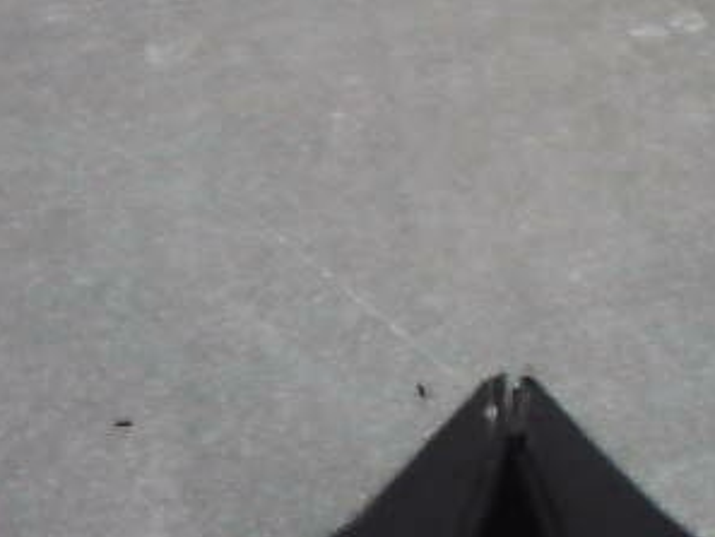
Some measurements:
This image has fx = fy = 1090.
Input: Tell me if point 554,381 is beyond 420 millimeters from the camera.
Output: no
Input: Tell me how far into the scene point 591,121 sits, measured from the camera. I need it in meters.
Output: 0.365 meters
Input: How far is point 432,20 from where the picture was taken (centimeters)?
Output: 43.1 centimeters
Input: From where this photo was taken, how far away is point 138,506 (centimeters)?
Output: 26.1 centimeters
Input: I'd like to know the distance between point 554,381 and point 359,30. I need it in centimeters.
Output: 20.2 centimeters
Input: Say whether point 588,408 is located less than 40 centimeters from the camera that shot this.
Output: yes
